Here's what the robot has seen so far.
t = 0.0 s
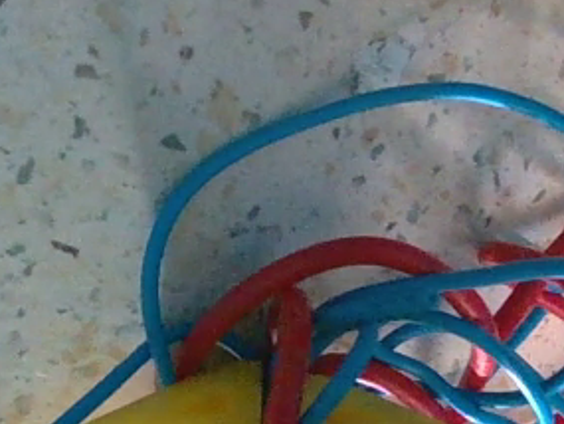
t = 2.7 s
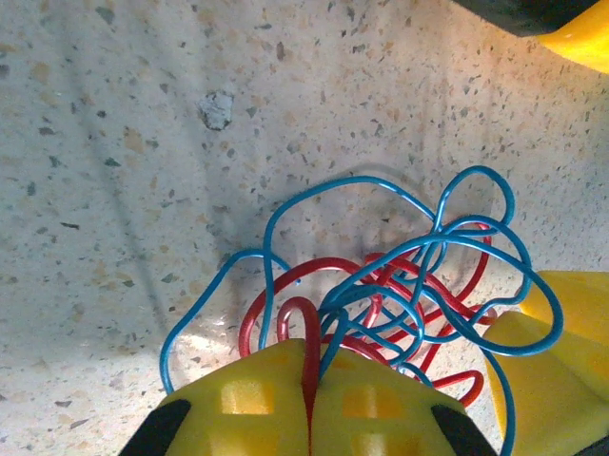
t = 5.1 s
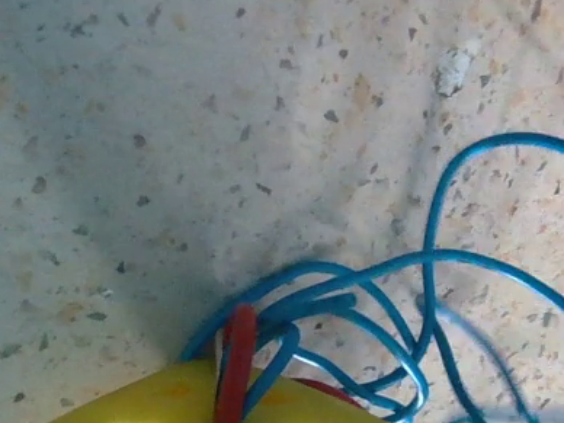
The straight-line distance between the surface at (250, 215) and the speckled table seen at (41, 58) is 3.8 cm.
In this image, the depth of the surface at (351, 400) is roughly 10.9 cm.
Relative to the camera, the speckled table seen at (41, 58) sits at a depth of 6.3 cm.
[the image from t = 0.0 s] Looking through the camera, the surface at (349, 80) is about 8.3 cm away.
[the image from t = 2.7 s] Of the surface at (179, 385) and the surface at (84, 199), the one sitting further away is the surface at (179, 385).
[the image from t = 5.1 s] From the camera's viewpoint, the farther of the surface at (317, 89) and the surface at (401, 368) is the surface at (401, 368).
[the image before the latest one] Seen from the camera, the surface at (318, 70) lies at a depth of 9.0 cm.
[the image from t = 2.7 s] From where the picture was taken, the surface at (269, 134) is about 8.9 cm away.
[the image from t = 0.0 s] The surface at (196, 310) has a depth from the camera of 8.9 cm.
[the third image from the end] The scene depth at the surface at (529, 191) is 10.4 cm.
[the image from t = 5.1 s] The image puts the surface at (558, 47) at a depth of 10.8 cm.
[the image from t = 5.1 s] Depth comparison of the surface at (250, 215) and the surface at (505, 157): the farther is the surface at (505, 157).
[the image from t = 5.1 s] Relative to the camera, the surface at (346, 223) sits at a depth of 9.7 cm.
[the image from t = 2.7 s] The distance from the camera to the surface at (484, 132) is 13.0 cm.
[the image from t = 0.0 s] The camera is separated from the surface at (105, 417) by 7.9 cm.
